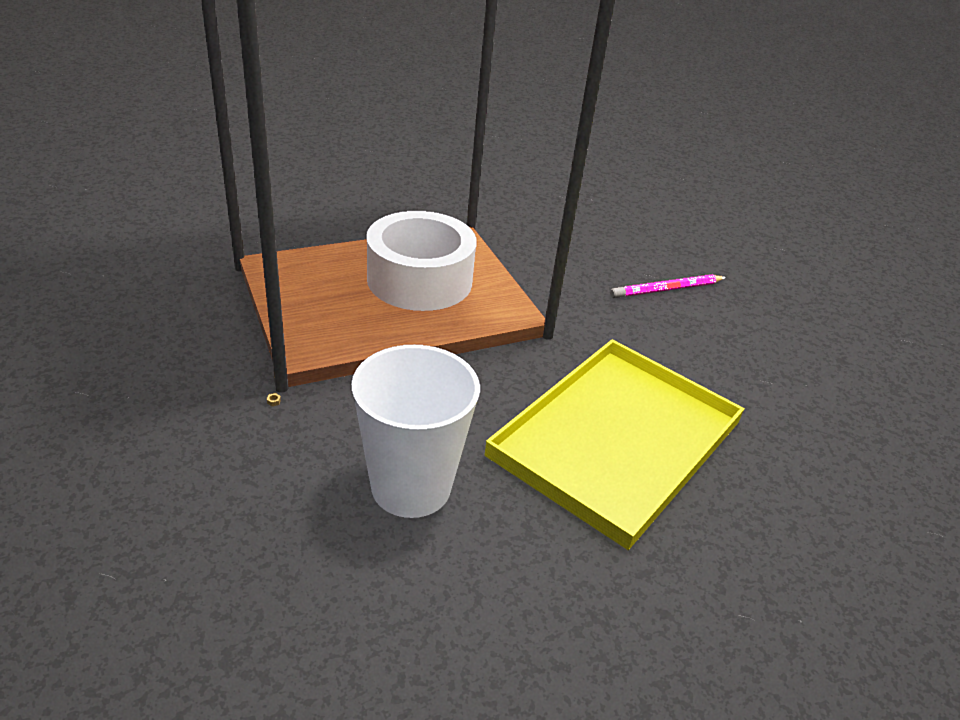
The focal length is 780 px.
Q: distance from camera to the tray at [615, 440]?
1) 0.34 m
2) 0.63 m
3) 0.18 m
4) 0.09 m
A: 2
Q: distance from camera to the pencil at [664, 286]?
1) 1.26 m
2) 0.81 m
A: 2
Q: distance from camera to point [390, 619]?
1) 0.49 m
2) 1.53 m
3) 1.05 m
4) 0.72 m
A: 1
Q: distance from camera to the cup at [413, 397]?
1) 0.15 m
2) 0.36 m
3) 0.57 m
4) 0.23 m
A: 3
